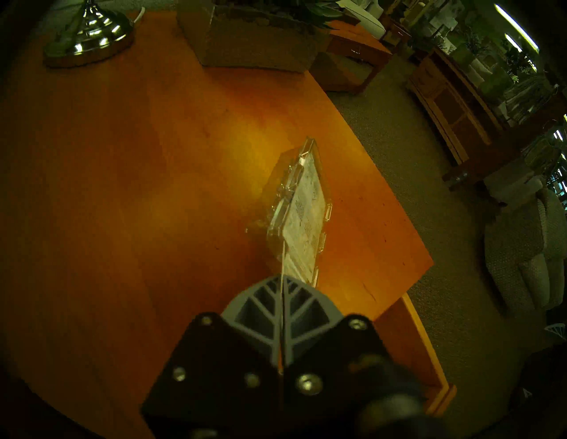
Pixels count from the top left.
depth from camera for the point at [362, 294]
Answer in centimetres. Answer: About 22.5 centimetres.
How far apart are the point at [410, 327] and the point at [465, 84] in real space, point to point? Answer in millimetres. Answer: About 2848 millimetres.
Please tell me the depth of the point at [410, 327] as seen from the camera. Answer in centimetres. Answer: About 27.7 centimetres.
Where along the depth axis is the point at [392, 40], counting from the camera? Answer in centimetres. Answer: About 252.2 centimetres.
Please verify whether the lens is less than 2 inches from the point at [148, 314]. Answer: No.
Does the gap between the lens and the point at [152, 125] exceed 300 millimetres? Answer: No.
